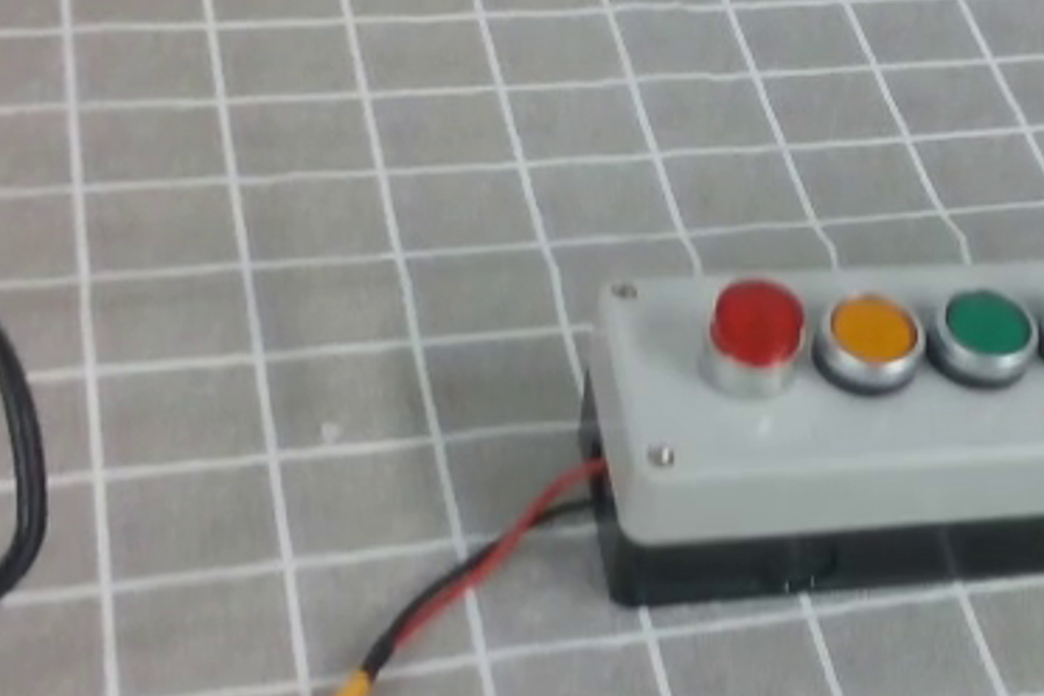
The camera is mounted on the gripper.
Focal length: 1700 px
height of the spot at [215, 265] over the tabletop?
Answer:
0.000 metres
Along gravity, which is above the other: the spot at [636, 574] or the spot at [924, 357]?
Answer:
the spot at [924, 357]
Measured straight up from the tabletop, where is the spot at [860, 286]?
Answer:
0.067 metres
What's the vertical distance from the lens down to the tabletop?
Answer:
0.409 metres
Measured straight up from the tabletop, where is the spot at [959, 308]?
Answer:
0.078 metres
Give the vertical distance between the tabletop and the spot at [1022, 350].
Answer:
0.078 metres
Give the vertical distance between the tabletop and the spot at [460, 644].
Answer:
0.000 metres
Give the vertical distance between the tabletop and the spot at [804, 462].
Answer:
0.064 metres
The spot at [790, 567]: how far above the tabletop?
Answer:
0.015 metres
